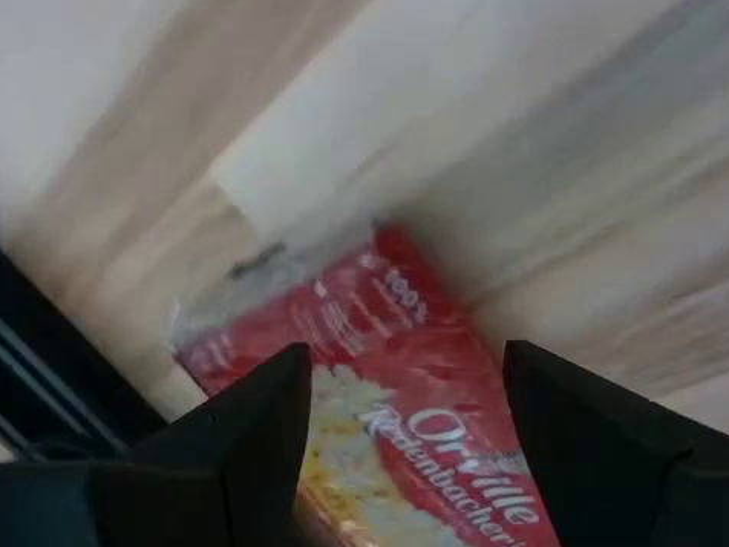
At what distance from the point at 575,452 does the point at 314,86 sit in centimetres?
10.3

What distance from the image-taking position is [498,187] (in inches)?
4.99

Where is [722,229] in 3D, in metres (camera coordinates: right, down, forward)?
(0.084, -0.010, 0.116)

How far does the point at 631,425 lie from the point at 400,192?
0.084 m

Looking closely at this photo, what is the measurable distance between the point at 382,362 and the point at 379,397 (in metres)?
0.013

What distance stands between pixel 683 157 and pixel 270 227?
10.9cm

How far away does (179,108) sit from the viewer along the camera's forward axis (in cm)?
14.2

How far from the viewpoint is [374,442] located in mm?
161

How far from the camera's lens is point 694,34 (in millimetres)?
102

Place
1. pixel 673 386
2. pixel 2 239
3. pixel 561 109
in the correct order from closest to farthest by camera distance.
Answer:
pixel 561 109, pixel 673 386, pixel 2 239

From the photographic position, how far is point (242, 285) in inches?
6.43

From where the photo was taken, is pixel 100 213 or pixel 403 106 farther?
pixel 100 213

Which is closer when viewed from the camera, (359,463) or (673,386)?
(673,386)

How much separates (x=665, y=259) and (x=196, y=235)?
5.29 inches

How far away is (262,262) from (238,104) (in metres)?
0.048

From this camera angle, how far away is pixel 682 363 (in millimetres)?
133

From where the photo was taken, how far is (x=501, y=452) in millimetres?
150

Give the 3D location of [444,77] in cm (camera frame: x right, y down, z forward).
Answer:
(1.9, -4.7, 11.9)

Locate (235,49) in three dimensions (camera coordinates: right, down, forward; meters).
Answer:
(-0.034, -0.059, 0.131)

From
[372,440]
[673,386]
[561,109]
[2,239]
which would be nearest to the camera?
[561,109]

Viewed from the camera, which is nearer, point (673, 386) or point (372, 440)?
point (673, 386)

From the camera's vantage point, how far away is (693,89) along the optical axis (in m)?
0.106

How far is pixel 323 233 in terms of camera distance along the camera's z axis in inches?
5.77
